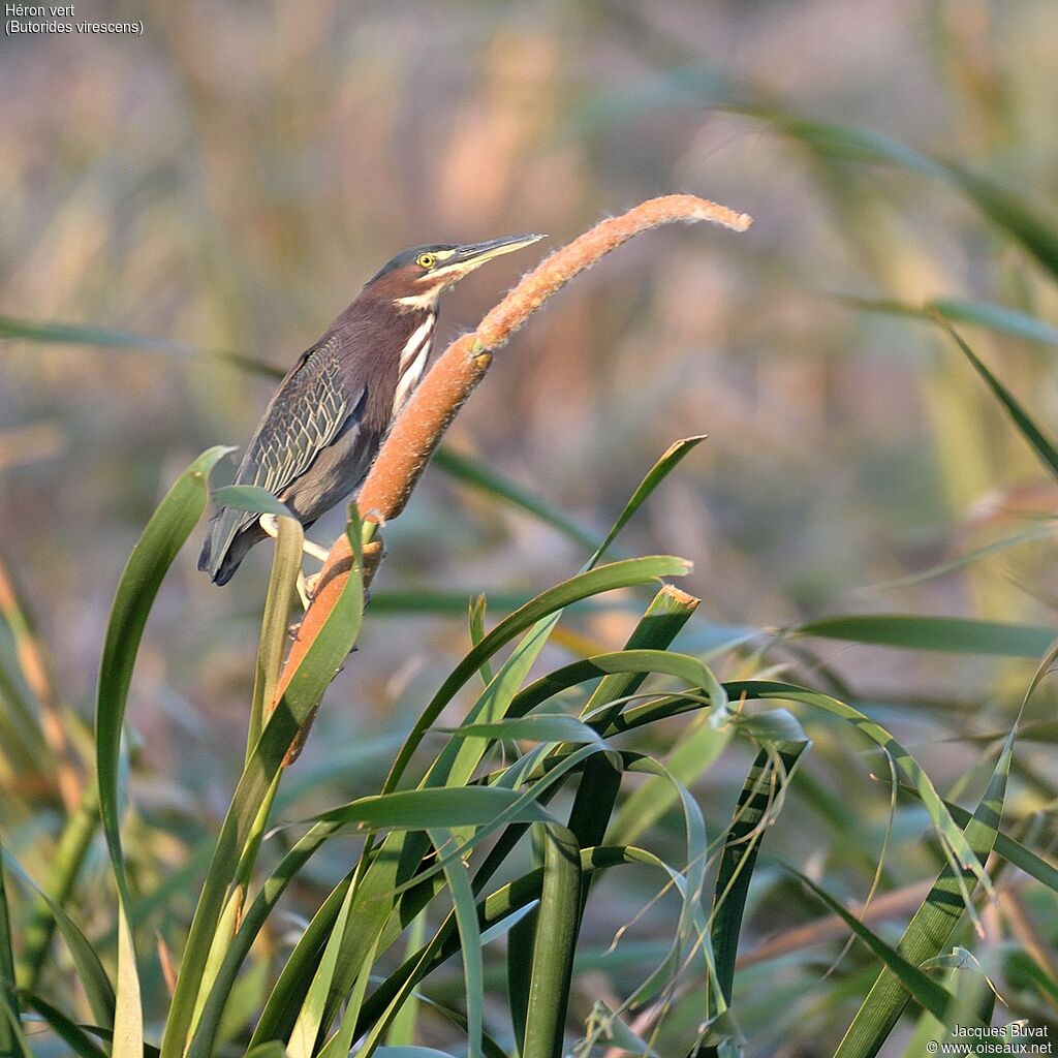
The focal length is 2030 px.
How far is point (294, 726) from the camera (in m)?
1.367
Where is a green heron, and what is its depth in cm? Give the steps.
Location: (345, 397)
Edge pixels: (212, 578), (517, 235)
Apparent size = √((517 − 212)² + (578 − 235)²) = 459 px
True size ≈ 34.0 cm
Distance from the camera = focal length × true size / apparent size = 2030 × 34.0 / 459 = 150.4 cm
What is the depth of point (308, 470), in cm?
154.7
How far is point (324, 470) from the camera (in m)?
1.543
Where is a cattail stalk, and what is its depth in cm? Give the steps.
Location: (463, 381)
Edge pixels: (276, 698), (670, 194)
Apparent size = √((670 − 276)² + (698 − 194)²) = 640 px
True size ≈ 39.8 cm
Distance from the camera = focal length × true size / apparent size = 2030 × 39.8 / 640 = 126.2 cm
